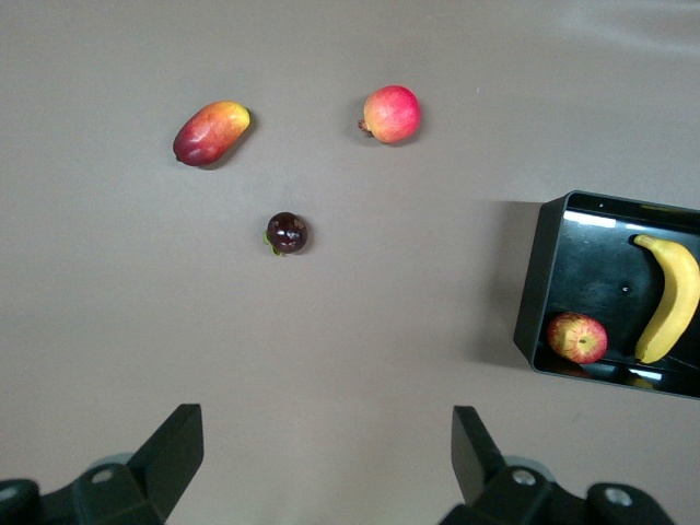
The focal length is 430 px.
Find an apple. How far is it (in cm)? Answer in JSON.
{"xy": [576, 336], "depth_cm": 58.0}
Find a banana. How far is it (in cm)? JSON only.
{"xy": [672, 317], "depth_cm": 59.7}
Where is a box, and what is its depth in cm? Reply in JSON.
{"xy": [586, 268], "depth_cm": 63.9}
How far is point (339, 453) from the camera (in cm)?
68.7
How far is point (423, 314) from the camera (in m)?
0.659
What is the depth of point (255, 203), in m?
0.656
